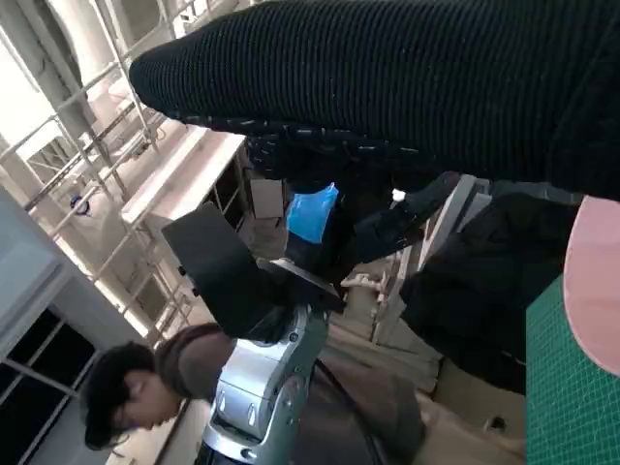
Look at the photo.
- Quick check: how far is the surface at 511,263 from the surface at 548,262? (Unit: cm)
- 9.9 cm
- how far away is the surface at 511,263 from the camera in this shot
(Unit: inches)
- The camera is 44.9 in from the surface at 511,263.
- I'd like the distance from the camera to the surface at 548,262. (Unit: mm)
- Roughly 1120 mm.
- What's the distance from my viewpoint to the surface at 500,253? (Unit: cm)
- Roughly 116.5 cm from the viewpoint.
